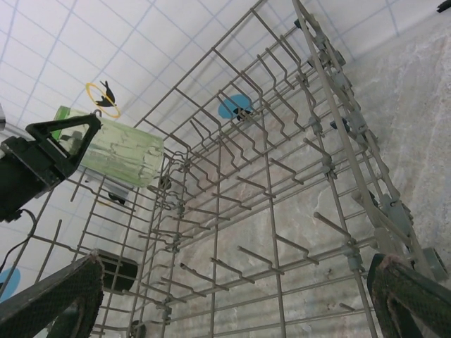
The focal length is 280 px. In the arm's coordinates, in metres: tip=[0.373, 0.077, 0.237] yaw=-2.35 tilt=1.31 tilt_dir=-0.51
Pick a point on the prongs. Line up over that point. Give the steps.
Prongs: at (255, 255)
Where the gripper would land: below the picture
Offset right in the picture ≈ -0.167 m
Offset up in the picture ≈ 0.134 m
Picture right, in the arm's axes = (cos(yaw), sin(yaw)) = (cos(-2.35), sin(-2.35)) = (-0.703, -0.711)
Picture up, in the arm's axes = (-sin(yaw), cos(yaw)) = (0.711, -0.703)
Move = offset right × picture right + offset up × picture up = -0.167 × (-0.703, -0.711) + 0.134 × (0.711, -0.703) = (0.213, 0.025) m
New position = tip + move = (0.373, 0.077) + (0.213, 0.025) = (0.586, 0.102) m
Length of the move = √(0.213² + 0.025²) = 0.214 m
Lined up to begin with (within 0.02 m)? 0.214 ≥ 0.02, so no
